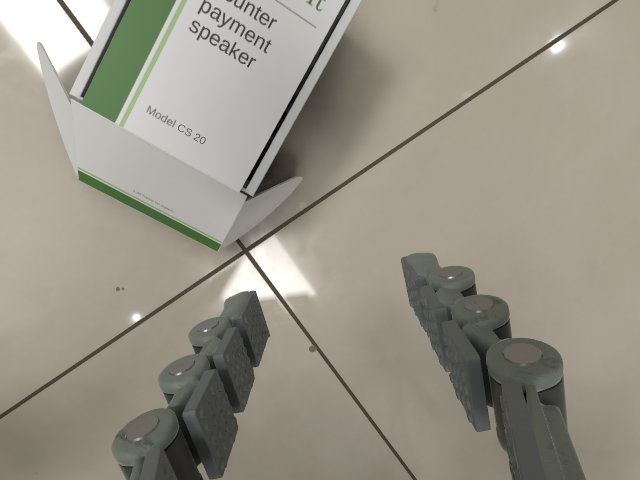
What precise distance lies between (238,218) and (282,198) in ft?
0.17

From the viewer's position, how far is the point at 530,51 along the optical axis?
351 millimetres

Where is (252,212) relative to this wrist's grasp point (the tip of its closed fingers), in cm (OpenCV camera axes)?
(-5.7, -5.0, 14.9)

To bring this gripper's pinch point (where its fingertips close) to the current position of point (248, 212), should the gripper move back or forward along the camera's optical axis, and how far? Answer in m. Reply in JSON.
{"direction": "forward", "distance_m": 0.142}

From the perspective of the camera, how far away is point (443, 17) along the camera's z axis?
1.100 ft

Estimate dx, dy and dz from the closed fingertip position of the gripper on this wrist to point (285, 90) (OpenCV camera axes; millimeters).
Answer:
(-27, -125, 101)

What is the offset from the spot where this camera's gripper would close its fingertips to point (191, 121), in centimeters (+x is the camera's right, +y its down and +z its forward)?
(-8.6, -10.4, 9.7)

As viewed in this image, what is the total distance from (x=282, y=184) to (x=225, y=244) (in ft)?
0.25

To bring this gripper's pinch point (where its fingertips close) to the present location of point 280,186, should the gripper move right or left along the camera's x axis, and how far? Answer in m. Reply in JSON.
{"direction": "left", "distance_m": 0.035}

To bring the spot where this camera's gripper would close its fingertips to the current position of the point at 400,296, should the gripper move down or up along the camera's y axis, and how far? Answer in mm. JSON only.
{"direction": "down", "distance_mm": 27}

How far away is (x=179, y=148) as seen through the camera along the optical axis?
0.808ft

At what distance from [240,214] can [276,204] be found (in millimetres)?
51

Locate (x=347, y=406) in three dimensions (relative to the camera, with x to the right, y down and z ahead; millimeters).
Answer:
(28, 172, 399)

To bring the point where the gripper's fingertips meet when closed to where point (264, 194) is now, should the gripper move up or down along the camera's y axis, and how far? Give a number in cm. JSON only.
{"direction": "up", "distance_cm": 6.2}

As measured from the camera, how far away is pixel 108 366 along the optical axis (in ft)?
1.18

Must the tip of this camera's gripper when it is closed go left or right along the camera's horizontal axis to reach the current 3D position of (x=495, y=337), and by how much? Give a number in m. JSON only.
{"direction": "right", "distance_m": 0.038}

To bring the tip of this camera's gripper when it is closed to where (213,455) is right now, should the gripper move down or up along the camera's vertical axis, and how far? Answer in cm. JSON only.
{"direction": "down", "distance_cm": 2.6}

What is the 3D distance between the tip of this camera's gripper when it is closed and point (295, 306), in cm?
22.8

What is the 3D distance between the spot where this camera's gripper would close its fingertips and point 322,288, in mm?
224

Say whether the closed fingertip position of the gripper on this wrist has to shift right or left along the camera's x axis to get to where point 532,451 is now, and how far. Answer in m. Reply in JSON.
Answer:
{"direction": "right", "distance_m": 0.030}
